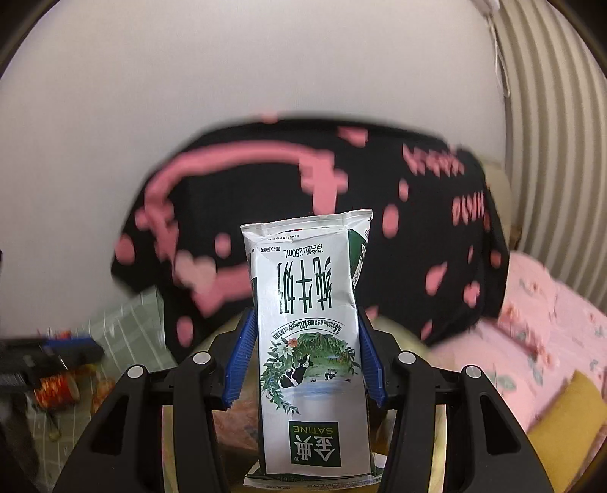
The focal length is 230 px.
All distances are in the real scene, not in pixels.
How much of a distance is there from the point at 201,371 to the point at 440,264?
534 mm

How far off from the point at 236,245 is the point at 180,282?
87 millimetres

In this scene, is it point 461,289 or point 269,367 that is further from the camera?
point 461,289

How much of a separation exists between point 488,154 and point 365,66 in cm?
97.3

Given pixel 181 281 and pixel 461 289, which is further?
pixel 461 289

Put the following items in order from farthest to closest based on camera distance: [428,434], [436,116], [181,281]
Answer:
[436,116] > [181,281] > [428,434]

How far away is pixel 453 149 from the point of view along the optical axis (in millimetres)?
590

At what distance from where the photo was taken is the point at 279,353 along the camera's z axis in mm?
103

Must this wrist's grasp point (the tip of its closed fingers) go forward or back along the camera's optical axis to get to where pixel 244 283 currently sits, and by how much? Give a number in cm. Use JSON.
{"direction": "forward", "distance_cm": 15.0}

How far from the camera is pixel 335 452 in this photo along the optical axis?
0.249 feet

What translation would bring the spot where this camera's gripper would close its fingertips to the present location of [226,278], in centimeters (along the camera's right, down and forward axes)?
(-9.4, -0.8, 14.3)

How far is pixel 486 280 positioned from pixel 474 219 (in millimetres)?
238

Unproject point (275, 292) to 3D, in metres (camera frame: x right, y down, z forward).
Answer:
(-0.015, 0.019, 0.117)

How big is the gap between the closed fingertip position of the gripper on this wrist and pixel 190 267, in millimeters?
191

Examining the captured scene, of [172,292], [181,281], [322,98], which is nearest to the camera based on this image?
[181,281]

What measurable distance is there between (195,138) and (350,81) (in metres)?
0.335

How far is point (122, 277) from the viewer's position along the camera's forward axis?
0.303m

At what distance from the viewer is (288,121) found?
333 millimetres

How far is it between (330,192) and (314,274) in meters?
0.212

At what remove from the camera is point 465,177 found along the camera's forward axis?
51.4cm

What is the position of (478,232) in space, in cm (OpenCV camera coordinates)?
(54.4, -6.9, 58.3)

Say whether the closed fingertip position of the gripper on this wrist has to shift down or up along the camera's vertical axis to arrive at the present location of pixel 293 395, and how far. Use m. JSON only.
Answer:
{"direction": "down", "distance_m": 0.027}

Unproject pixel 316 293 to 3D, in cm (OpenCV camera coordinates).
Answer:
(0.6, 1.9, 11.4)

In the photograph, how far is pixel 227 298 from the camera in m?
0.275

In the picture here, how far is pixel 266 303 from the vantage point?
115 mm

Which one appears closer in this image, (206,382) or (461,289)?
(206,382)

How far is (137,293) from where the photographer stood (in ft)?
1.054
